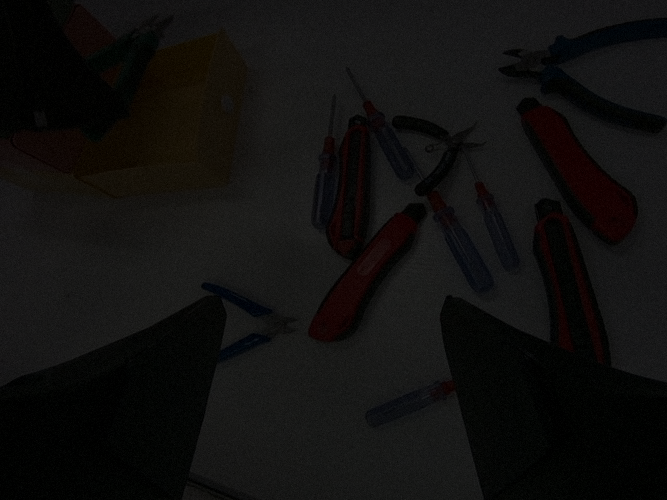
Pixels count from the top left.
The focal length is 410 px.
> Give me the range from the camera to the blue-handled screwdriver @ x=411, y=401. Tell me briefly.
Close to 12.9 inches.
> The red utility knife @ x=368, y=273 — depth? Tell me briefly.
About 14.5 inches from the camera.
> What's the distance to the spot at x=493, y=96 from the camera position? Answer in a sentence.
It's roughly 15.8 inches from the lens.
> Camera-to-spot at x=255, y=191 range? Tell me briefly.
Somewhere near 18.5 inches.
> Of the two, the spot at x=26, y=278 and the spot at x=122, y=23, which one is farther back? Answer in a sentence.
The spot at x=122, y=23 is more distant.
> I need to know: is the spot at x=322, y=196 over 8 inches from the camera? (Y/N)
Y
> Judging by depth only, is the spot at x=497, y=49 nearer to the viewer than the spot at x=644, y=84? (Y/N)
N
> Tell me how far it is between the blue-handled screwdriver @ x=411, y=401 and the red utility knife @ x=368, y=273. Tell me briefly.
About 4.4 inches.
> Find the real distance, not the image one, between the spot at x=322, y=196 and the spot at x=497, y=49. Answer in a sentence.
My estimate is 9.3 inches.
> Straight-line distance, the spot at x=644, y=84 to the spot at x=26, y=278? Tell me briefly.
About 29.7 inches, straight-line.
